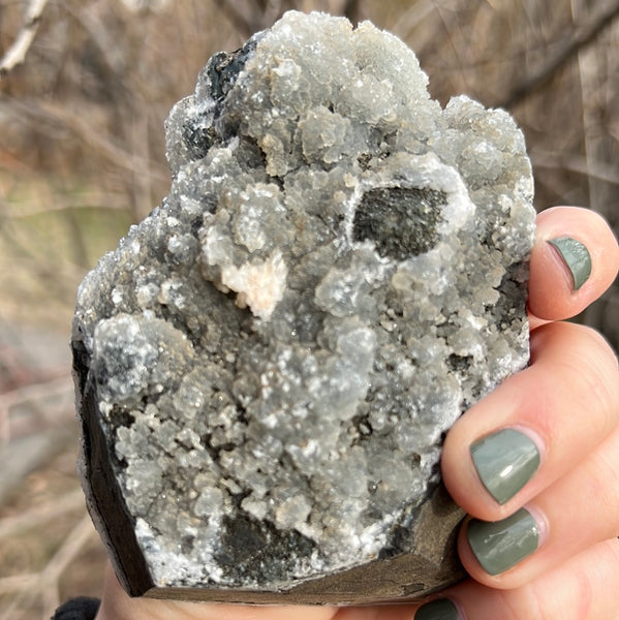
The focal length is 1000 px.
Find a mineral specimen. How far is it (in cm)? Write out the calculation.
Position in the image: (304, 327)
Opposite edges: (221, 599), (391, 37)
Size in pixels = √((391 − 221)² + (599 − 37)²) = 587 px
Physical size ≈ 8.8 cm
Depth = focal length × physical size ÷ size in pixels = 1000 × 8.8 ÷ 587 = 15.0 cm
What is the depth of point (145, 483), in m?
0.15
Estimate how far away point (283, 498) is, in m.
0.15
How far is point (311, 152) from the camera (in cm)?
15.4
